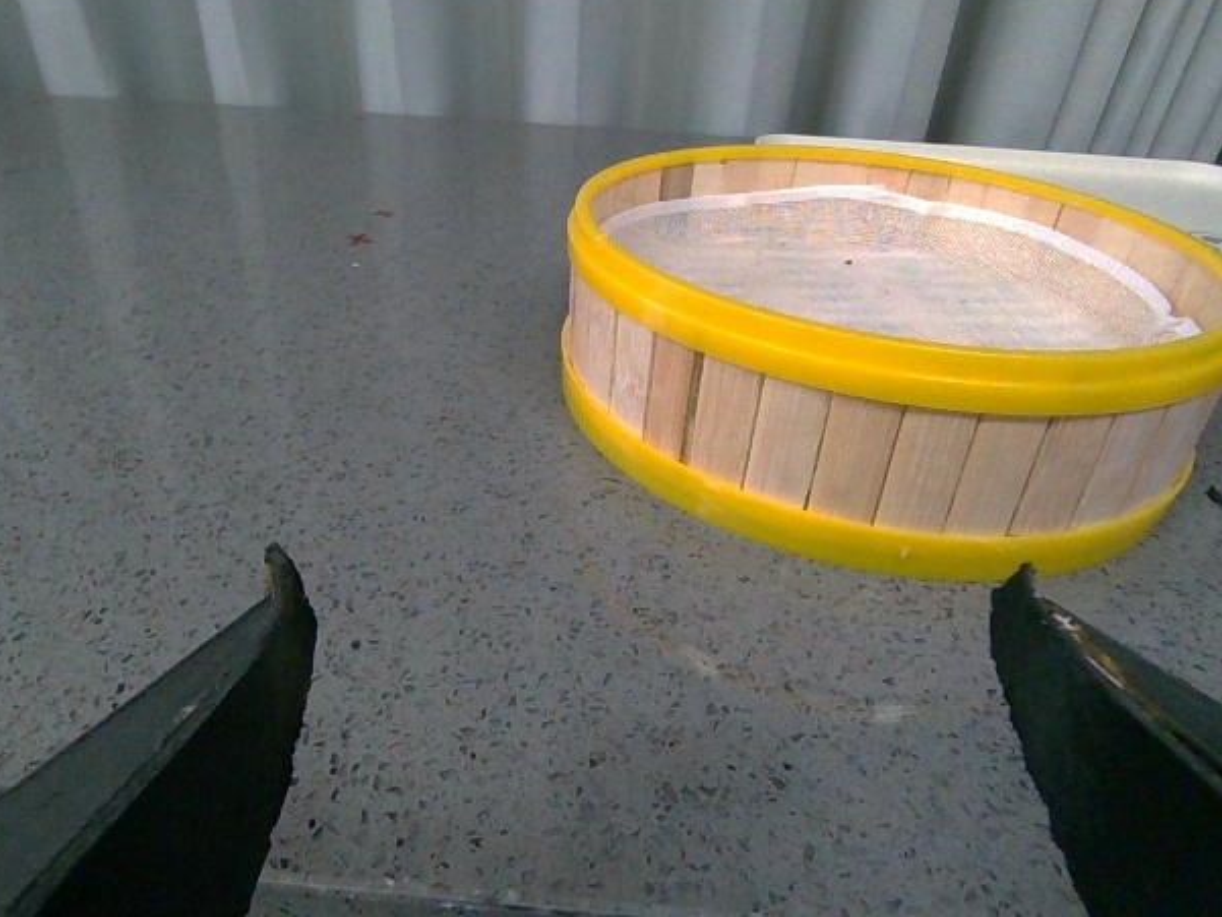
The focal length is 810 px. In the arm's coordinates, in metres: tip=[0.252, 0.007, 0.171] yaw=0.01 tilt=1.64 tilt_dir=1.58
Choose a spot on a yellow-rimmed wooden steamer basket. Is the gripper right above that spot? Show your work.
Yellow-rimmed wooden steamer basket: pixel (838, 444)
Going straight down, the gripper lands: below the picture
Gap right in the picture: about 0.061 m
Gap up in the picture: about 0.105 m
Picture right, in the arm's axes = (cos(yaw), sin(yaw)) = (cos(0.01), sin(0.01)) = (1.000, 0.010)
Picture up, in the arm's axes = (-sin(yaw), cos(yaw)) = (-0.010, 1.000)
Move = gap right * picture right + gap up * picture up = 0.061 * (1.000, 0.010) + 0.105 * (-0.010, 1.000) = (0.060, 0.106) m
Goal = tip + move = (0.252, 0.007) + (0.060, 0.106) = (0.312, 0.113) m
Length of the move = sqrt(0.060^2 + 0.106^2) = 0.122 m
Lined up (within 0.02 m)? 0.122 >= 0.02, so no
